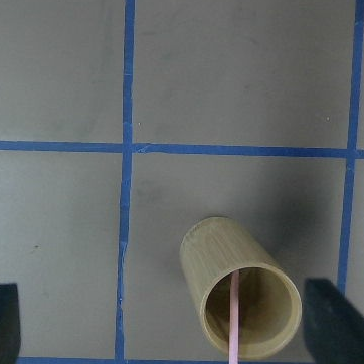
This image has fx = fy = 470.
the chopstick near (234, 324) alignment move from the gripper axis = right: 8.2 cm, down: 13.9 cm
